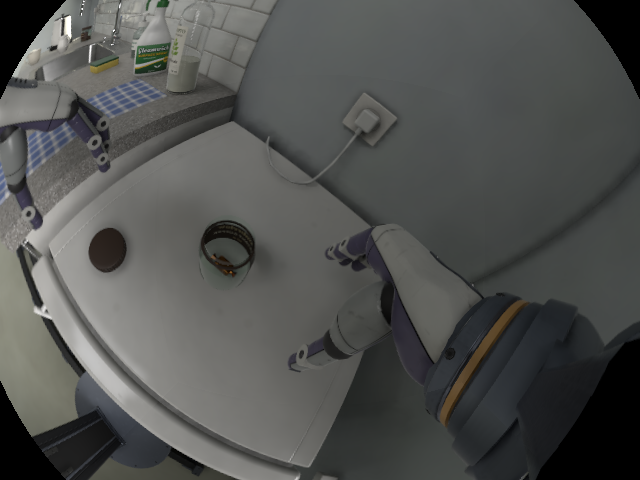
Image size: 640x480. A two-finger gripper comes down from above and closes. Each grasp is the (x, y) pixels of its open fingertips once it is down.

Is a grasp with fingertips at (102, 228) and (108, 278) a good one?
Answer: Yes

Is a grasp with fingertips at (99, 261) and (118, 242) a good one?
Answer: No

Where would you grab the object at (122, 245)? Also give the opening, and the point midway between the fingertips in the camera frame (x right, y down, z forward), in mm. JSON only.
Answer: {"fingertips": [[90, 271], [127, 232]], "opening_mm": 87, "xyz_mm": [-310, 17, 197]}

